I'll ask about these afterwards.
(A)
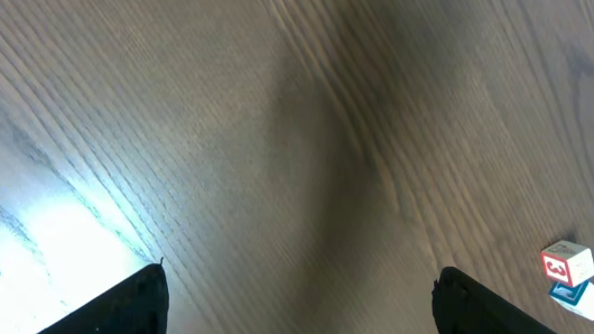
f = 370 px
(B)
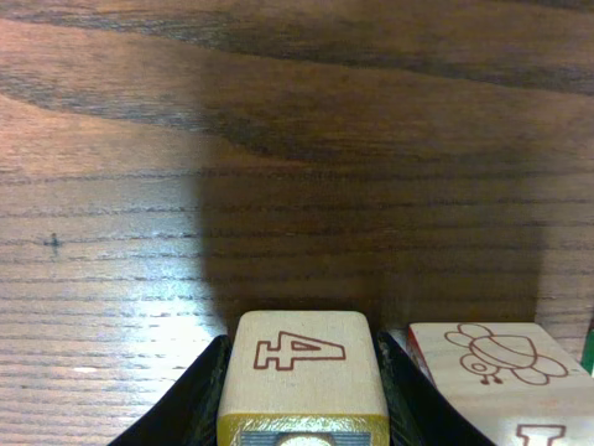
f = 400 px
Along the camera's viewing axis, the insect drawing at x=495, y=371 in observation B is 7.8 cm out.
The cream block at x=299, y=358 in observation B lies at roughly 8.1 cm from the camera.
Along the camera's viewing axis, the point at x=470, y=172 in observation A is 34.5 cm out.
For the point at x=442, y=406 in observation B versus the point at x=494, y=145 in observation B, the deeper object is the point at x=494, y=145 in observation B.
